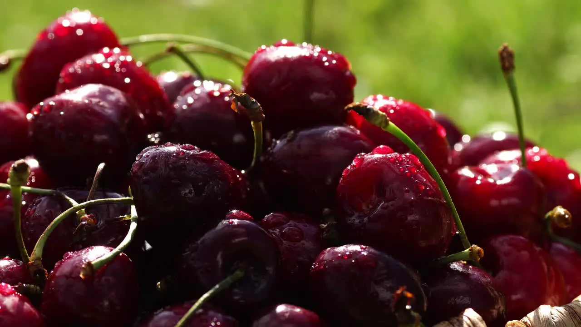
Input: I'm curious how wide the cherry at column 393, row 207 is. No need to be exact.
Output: 1 inch
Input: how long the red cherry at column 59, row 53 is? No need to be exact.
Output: 1 inch
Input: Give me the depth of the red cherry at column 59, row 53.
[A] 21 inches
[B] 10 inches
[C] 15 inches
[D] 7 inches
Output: B
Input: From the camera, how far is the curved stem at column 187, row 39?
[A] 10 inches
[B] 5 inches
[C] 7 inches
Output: A
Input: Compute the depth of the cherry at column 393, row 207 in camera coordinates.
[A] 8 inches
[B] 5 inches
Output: A
